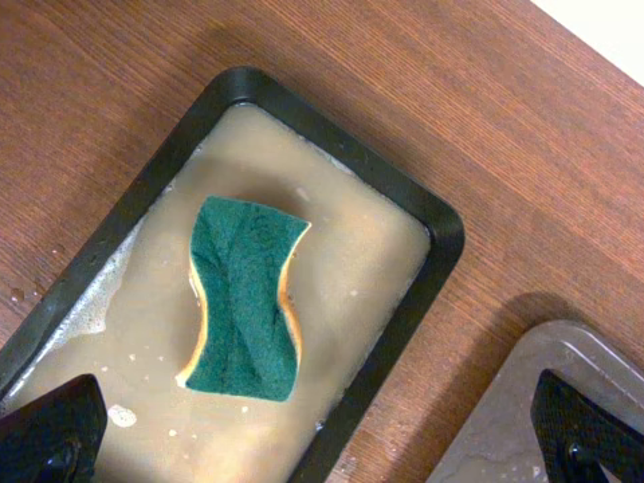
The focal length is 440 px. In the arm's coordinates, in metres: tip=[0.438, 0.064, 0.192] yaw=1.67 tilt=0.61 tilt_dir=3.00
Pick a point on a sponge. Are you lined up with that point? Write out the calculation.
Sponge: pixel (244, 362)
Going straight down, the gripper lands at: (273, 336)
Offset right in the image ≈ -0.016 m
Offset up in the image ≈ -0.016 m
Image right, in the arm's axes = (cos(yaw), sin(yaw)) = (cos(1.67), sin(1.67)) = (-0.099, 0.995)
Image up, in the arm's axes = (-sin(yaw), cos(yaw)) = (-0.995, -0.099)
Move = offset right * image right + offset up * image up = -0.016 * (-0.099, 0.995) + (-0.016) * (-0.995, -0.099) = (0.018, -0.014) m
Target = tip + move = (0.438, 0.064) + (0.018, -0.014) = (0.456, 0.050) m
Length of the move = sqrt(0.018^2 + (-0.014)^2) = 0.023 m
Lined up (within 0.02 m)? 0.023 >= 0.02, so no
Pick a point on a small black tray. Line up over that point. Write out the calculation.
Small black tray: pixel (242, 85)
Going straight down, the gripper lands at: (273, 336)
Offset right in the image ≈ -0.023 m
Offset up in the image ≈ 0.158 m
Image right, in the arm's axes = (cos(yaw), sin(yaw)) = (cos(1.67), sin(1.67)) = (-0.099, 0.995)
Image up, in the arm's axes = (-sin(yaw), cos(yaw)) = (-0.995, -0.099)
Move = offset right * image right + offset up * image up = -0.023 * (-0.099, 0.995) + 0.158 * (-0.995, -0.099) = (-0.155, -0.039) m
Target = tip + move = (0.438, 0.064) + (-0.155, -0.039) = (0.283, 0.025) m
Length of the move = sqrt((-0.155)^2 + (-0.039)^2) = 0.160 m
Lined up to begin with (within 0.02 m)? 0.160 >= 0.02, so no
